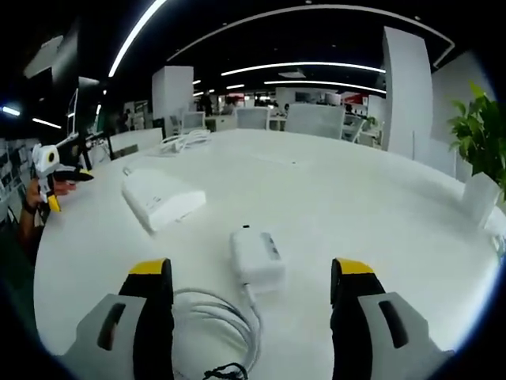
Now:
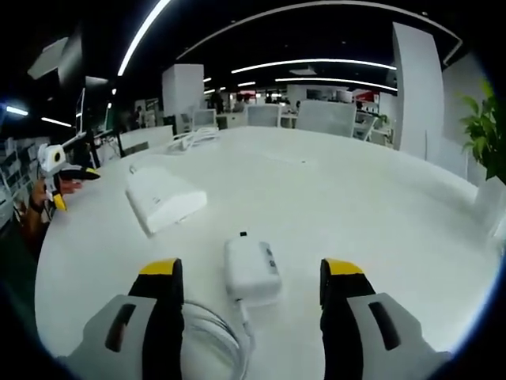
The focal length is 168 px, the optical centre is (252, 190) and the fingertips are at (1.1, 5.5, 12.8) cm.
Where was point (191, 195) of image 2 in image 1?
[190, 195]
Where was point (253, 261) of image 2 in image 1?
[257, 250]
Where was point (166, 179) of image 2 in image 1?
[162, 180]
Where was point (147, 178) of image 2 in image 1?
[143, 179]
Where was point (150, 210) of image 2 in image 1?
[151, 209]
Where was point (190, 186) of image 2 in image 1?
[187, 185]
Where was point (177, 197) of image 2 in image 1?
[176, 197]
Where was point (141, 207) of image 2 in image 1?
[140, 207]
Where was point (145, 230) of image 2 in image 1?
[146, 229]
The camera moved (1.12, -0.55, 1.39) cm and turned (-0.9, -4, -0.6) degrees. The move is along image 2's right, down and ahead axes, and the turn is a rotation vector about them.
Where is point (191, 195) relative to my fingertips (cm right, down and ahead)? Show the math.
In image 1: (190, 195)
Lens distortion: small
With the camera's turn undone = (190, 195) rotated by (0.9, 4, 0.6) degrees = (203, 192)
Disparity in x = 203 − 191 = 12 px
Pixels from centre = 203 − 252 = -49 px
Depth = (focal length × move right − pixels from centre × move ahead) ÷ disparity = (168 × 1.12 − (-49) × 1.39) ÷ 12 = (188.16 − (-68.11)) ÷ 12 = 256.27 ÷ 12 = 21.4 cm
Right of the camera ≈ -8.1 cm
Down from the camera ≈ 0.8 cm
Offset = (right, down, depth) − fingertips = (-8.1, 0.8, 21.4) − (1.1, 5.5, 12.8) = (-9.2, -4.7, 8.6) cm
Is that point where the fingertips would close? no
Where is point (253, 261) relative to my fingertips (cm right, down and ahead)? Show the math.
In image 1: (257, 250)
Lens distortion: small
With the camera's turn undone = (257, 250) rotated by (0.9, 4, 0.6) degrees = (268, 247)
Disparity in x = 268 − 253 = 15 px
Pixels from centre = 268 − 252 = 16 px
Depth = (focal length × move right − pixels from centre × move ahead) ÷ disparity = (168 × 1.12 − 16 × 1.39) ÷ 15 = (188.16 − 22.24) ÷ 15 = 165.92 ÷ 15 = 11.1 cm
Right of the camera ≈ 0.1 cm
Down from the camera ≈ 5.1 cm
Offset = (right, down, depth) − fingertips = (0.1, 5.1, 11.1) − (1.1, 5.5, 12.8) = (-1.0, -0.4, -1.7) cm
Is that point where the fingertips would close? yes
